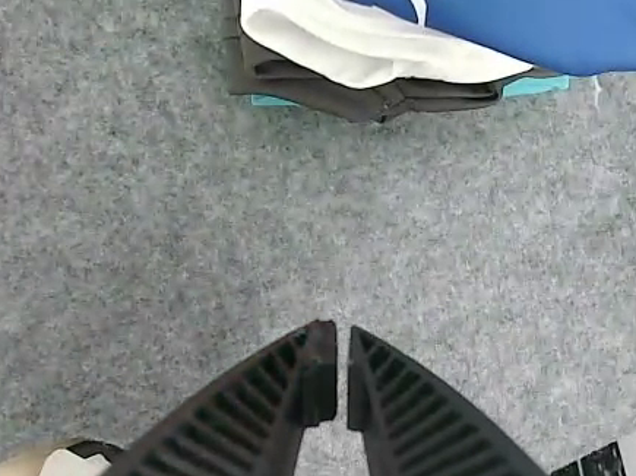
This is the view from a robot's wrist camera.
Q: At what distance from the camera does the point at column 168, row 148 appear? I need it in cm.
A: It's roughly 25.6 cm from the lens.
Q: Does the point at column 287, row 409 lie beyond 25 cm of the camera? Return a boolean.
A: false
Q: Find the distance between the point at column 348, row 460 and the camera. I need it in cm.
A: 27.8 cm from the camera.
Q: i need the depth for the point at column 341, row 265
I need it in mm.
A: Around 273 mm.
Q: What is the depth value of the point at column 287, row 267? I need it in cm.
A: It's roughly 26.8 cm from the lens.
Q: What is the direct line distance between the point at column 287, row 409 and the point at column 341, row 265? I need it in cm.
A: 16.6 cm or so.
